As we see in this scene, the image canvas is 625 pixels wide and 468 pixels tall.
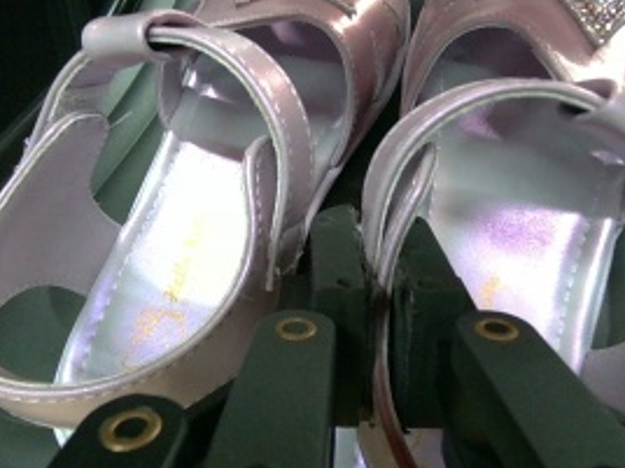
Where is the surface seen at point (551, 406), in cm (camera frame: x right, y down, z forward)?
(2.7, 1.9, 5.6)

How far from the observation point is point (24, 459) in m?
0.144

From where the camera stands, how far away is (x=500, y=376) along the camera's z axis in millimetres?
61

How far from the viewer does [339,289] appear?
0.259 ft

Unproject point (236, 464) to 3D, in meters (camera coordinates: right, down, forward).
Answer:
(-0.007, 0.022, 0.050)

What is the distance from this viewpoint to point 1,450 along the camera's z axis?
144mm

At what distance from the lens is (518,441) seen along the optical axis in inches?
2.12

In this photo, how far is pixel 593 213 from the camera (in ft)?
0.430

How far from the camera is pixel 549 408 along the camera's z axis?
0.056m

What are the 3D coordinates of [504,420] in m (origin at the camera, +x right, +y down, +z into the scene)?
(0.021, 0.021, 0.057)

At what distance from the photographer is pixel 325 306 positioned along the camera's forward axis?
7.9cm

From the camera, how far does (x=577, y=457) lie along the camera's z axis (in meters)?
0.050
